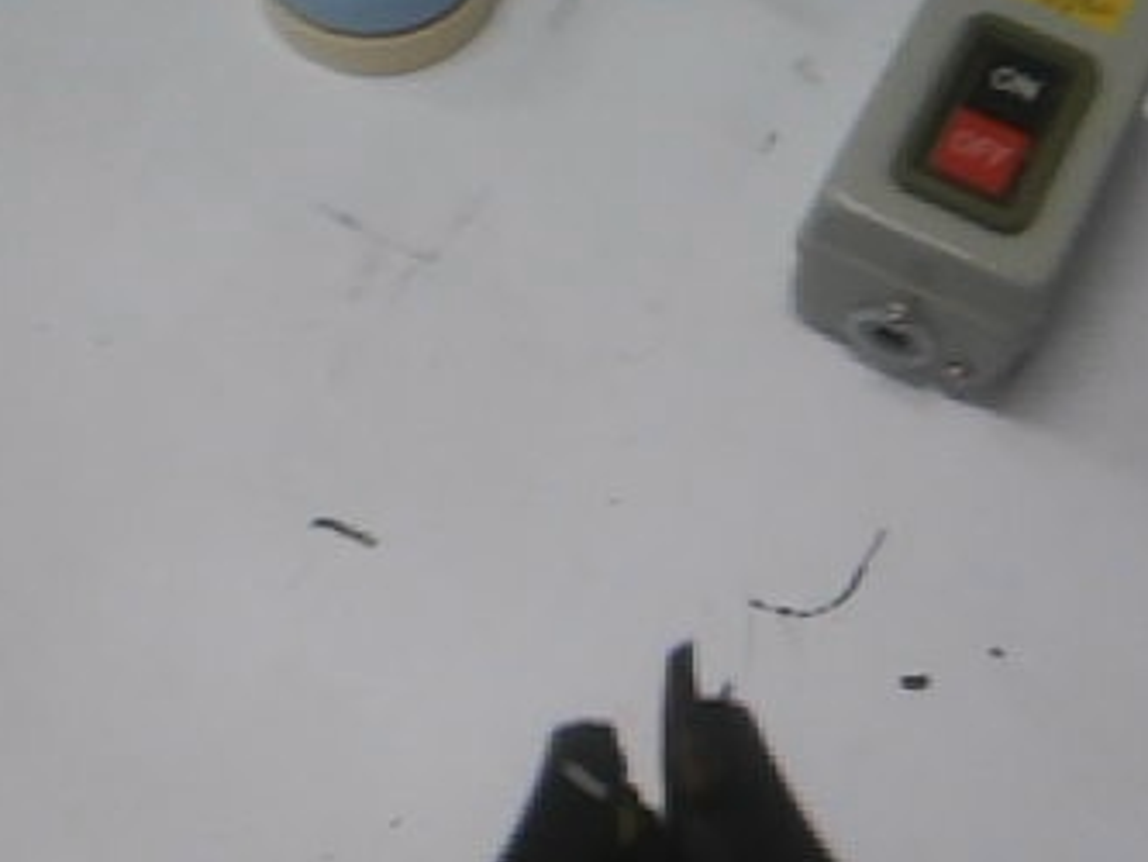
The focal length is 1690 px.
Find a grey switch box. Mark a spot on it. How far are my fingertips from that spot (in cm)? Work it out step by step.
Where the fingertips would meet: pixel (671, 850), depth ≈ 11.7 cm
Grey switch box: pixel (956, 201), depth ≈ 36.5 cm
Forward = object depth - fingertip depth = 36.5 - 11.7 = 24.8 cm
Right of the fingertips ≈ 6.8 cm
Down from the fingertips ≈ -7.1 cm
Total distance = sqrt(forward^2 + right^2 + down^2) = sqrt(24.8^2 + 6.8^2 + (-7.1)^2) = 26.7 cm
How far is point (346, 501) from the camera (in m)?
0.38
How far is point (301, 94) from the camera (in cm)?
43.3
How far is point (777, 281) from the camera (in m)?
0.42
